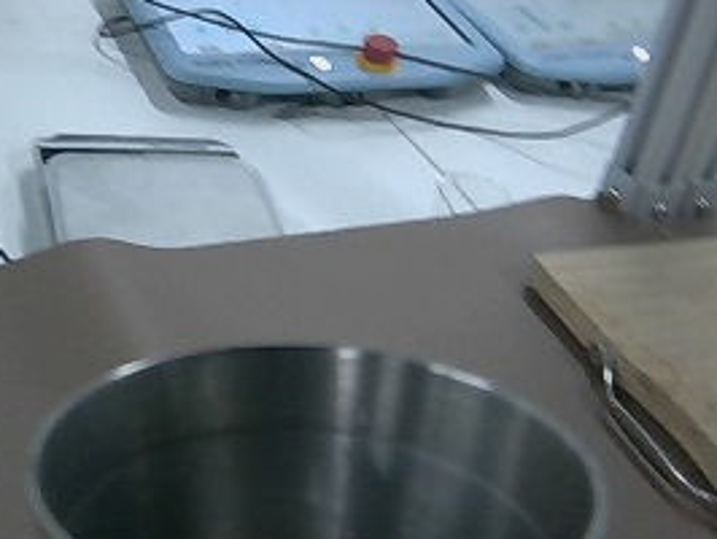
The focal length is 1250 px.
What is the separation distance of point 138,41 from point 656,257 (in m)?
0.486

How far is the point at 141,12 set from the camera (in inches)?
38.01

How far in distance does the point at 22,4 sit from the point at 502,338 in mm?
577

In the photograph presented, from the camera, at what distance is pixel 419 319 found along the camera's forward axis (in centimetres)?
60.8

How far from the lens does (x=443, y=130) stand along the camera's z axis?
97.9 cm

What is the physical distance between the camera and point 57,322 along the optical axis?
1.780 feet

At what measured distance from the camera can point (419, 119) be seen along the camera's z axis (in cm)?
98.3

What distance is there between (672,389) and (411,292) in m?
0.124

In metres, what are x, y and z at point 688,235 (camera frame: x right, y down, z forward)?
(0.173, -0.019, 0.698)

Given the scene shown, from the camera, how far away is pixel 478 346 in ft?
1.973

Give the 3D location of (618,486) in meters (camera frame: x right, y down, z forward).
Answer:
(0.106, 0.089, 0.550)

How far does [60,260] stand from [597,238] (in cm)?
28.3

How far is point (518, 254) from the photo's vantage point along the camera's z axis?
65.7 centimetres

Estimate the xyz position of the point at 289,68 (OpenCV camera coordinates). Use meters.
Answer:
(-0.051, -0.152, 0.945)

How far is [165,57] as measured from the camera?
92.9cm

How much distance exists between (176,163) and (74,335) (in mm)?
279

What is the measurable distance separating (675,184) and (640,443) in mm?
204

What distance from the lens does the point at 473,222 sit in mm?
682
